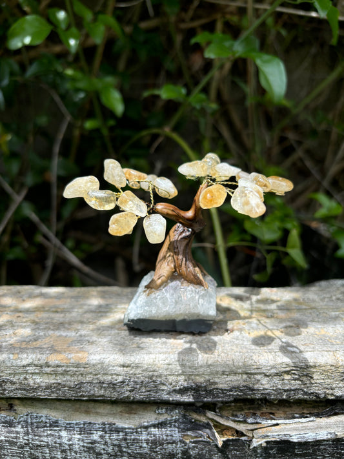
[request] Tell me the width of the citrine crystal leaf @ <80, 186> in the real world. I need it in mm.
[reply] ~12 mm
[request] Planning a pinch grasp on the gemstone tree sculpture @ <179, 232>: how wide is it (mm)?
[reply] ~127 mm
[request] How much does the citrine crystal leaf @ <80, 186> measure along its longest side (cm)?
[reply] ~2.4 cm
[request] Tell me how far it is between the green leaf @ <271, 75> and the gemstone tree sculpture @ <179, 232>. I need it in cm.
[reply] ~14.2 cm
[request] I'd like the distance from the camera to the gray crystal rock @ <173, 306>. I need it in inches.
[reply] ~15.0 in
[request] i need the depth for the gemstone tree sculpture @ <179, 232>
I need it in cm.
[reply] ~39.3 cm
